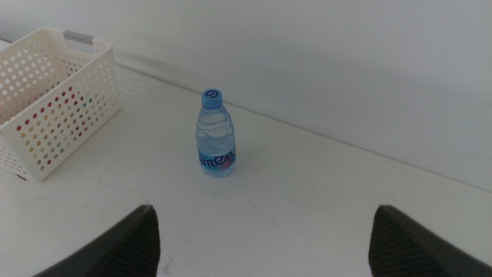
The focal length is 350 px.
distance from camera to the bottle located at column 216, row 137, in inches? around 21.8 inches
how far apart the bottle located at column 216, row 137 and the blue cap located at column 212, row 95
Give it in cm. around 6.9 centimetres
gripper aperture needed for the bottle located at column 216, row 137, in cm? around 6.1 centimetres
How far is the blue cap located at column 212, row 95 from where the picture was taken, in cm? around 53.0 centimetres
